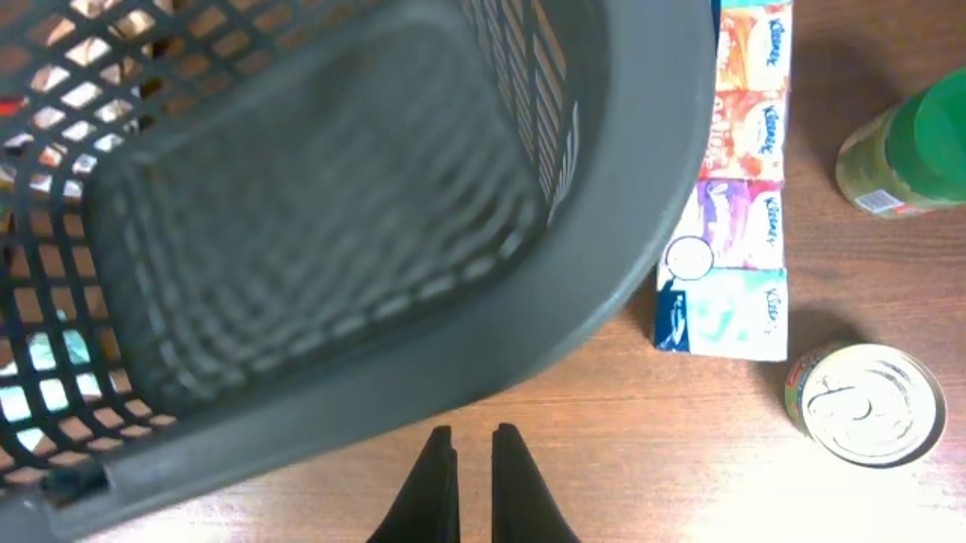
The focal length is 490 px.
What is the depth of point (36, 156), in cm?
38.4
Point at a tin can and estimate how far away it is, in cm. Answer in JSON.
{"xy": [862, 406], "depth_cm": 29.6}
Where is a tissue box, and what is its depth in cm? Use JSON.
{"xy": [725, 227], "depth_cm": 29.1}
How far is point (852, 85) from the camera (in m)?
0.333
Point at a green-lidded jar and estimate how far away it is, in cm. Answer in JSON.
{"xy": [913, 144], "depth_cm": 25.3}
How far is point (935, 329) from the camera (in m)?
0.316
